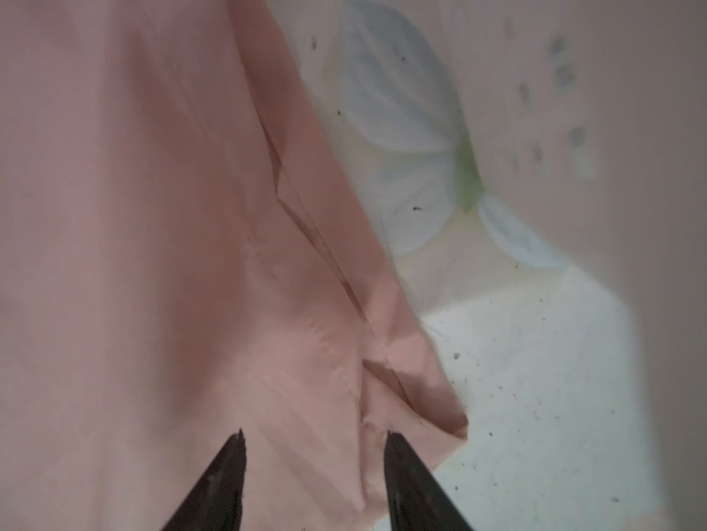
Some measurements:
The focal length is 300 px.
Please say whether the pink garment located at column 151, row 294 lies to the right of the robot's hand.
No.

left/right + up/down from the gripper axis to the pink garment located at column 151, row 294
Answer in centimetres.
It's 7.0 cm to the left and 2.4 cm up in the gripper's frame.

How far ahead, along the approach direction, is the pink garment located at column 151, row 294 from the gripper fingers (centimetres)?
5.2 cm in the pointing direction.

